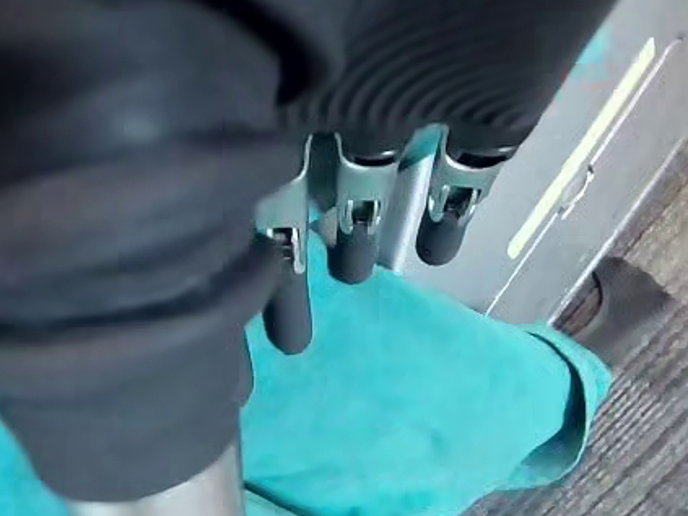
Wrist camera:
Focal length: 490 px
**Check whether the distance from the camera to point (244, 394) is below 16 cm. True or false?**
true

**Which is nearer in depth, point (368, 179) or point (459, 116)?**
Point (459, 116) is closer.

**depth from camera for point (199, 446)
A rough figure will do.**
Point (199, 446) sits about 6 cm away.

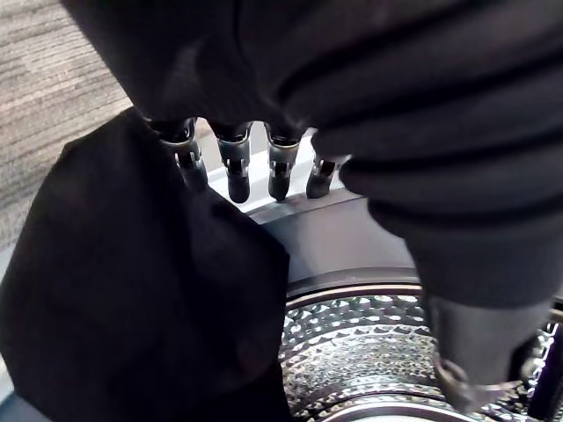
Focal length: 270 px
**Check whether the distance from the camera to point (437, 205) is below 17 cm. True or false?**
true

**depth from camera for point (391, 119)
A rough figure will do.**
Point (391, 119) sits about 6 cm away.

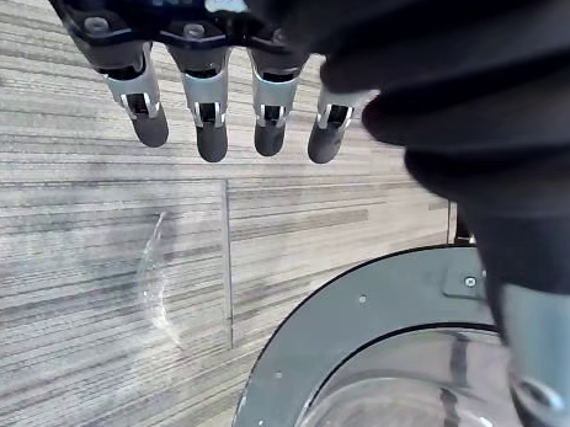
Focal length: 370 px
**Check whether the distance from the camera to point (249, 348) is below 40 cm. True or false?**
false

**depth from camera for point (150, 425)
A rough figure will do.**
Point (150, 425) sits about 53 cm away.

